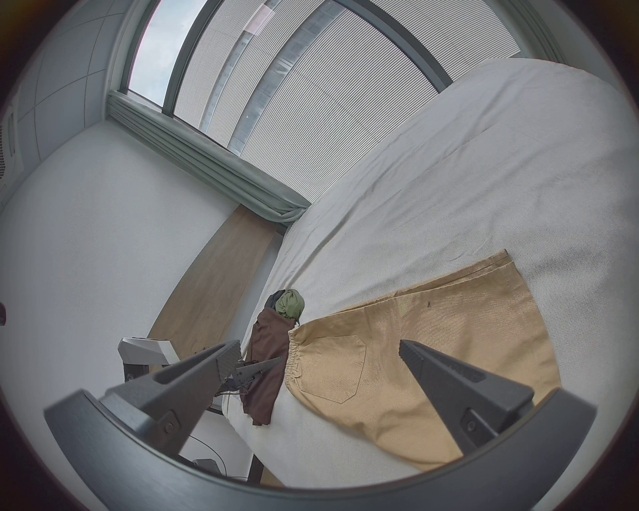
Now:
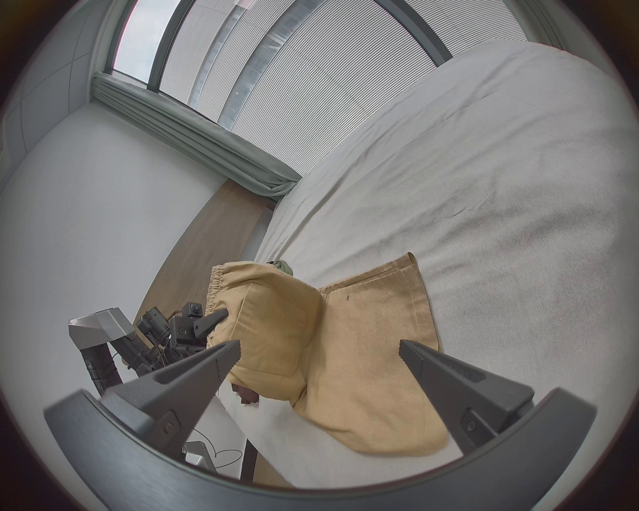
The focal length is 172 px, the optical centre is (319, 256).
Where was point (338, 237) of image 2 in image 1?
[348, 271]
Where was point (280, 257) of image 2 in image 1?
[291, 286]
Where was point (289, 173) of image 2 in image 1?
[299, 200]
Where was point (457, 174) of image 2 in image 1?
[458, 217]
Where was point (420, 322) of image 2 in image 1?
hidden
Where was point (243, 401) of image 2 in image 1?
[254, 423]
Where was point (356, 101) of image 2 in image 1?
[362, 130]
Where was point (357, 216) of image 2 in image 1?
[365, 252]
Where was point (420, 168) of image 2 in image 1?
[424, 207]
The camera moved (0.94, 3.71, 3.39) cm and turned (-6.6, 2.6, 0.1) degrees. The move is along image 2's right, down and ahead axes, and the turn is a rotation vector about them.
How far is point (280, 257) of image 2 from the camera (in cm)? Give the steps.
In image 1: (291, 286)
Lens distortion: small
With the camera's turn undone = (291, 286) rotated by (6.6, -2.6, -0.1) degrees = (283, 266)
Parallax in y = 266 − 257 = 9 px, too small to triangulate
Depth ≈ 71.5 cm
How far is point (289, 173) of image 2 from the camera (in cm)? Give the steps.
In image 1: (299, 200)
Lens distortion: small
With the camera's turn undone = (299, 200) rotated by (6.6, -2.6, -0.1) degrees = (290, 177)
Parallax in y = 177 − 173 = 4 px, too small to triangulate
Depth ≈ 128.5 cm
